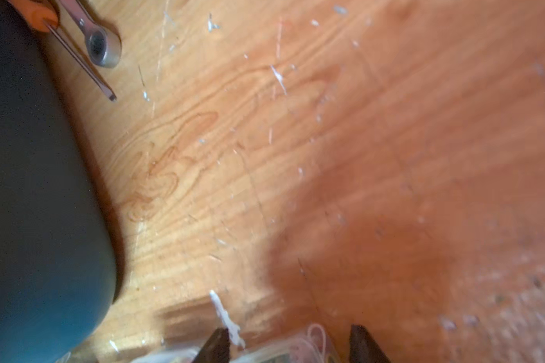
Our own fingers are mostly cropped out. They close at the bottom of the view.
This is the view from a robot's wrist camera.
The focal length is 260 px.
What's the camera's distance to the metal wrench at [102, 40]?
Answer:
About 14.4 centimeters from the camera.
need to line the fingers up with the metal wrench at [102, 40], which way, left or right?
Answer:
Going by the photo, left.
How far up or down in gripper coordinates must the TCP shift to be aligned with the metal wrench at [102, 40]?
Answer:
It's 9.3 centimeters up.
